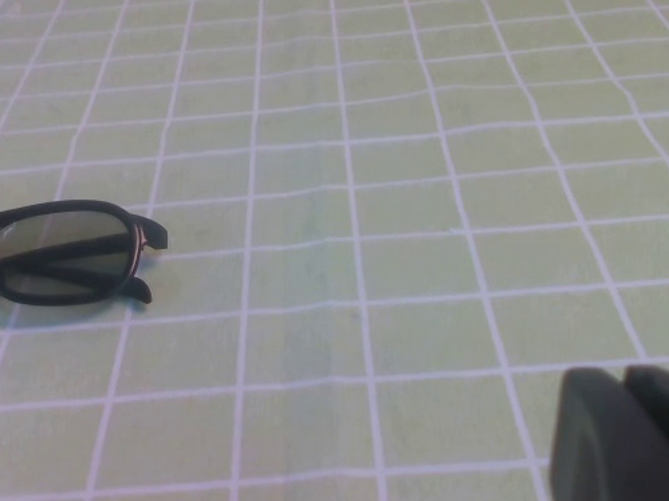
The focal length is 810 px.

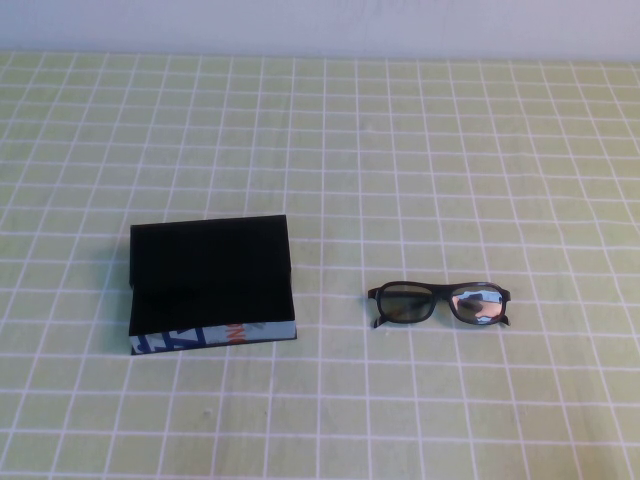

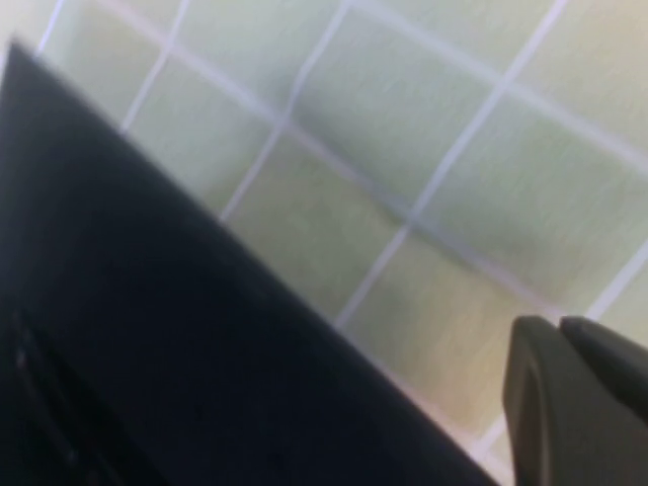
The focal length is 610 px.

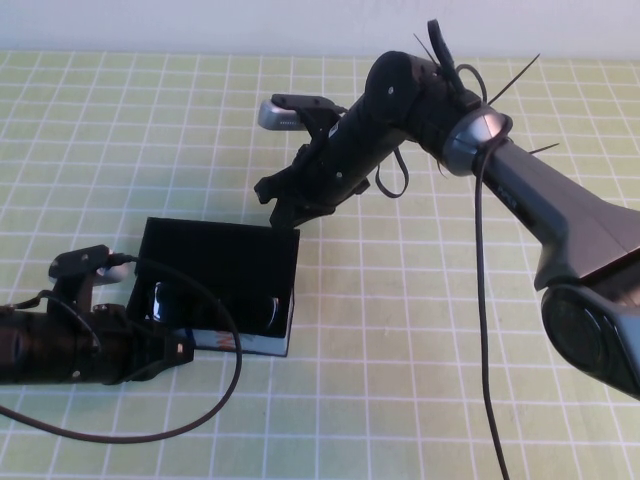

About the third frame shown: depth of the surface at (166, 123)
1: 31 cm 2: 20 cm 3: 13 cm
2: 20 cm
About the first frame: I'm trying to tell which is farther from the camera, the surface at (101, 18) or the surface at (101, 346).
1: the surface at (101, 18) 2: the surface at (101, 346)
1: the surface at (101, 18)
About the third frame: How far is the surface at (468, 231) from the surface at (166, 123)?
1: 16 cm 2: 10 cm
2: 10 cm
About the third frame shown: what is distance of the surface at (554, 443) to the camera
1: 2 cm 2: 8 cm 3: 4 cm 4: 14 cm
2: 8 cm
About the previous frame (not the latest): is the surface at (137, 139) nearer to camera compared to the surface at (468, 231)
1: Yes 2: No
2: No
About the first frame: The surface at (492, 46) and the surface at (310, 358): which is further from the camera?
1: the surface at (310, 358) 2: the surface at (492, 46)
2: the surface at (492, 46)
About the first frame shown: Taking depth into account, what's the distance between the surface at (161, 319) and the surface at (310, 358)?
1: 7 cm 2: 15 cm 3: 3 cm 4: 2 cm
1: 7 cm
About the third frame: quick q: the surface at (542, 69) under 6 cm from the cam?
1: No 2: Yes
1: No
